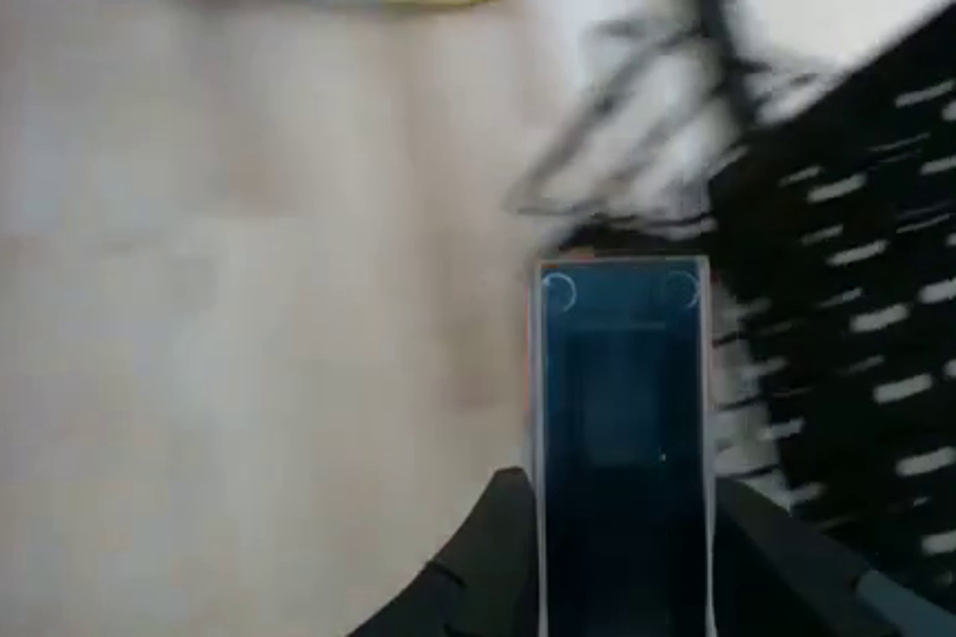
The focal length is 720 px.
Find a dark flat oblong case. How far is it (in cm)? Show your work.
Position in the image: (622, 431)
Edge pixels: (536, 498), (715, 492)
Size in the image = √((715 − 536)² + (498 − 492)²) = 179 px
Actual size ≈ 2.4 cm
Distance = focal length × actual size ÷ size in the image = 720 × 2.4 ÷ 179 = 9.7 cm
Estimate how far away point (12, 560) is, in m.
0.155
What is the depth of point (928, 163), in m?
0.231
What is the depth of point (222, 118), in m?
0.219
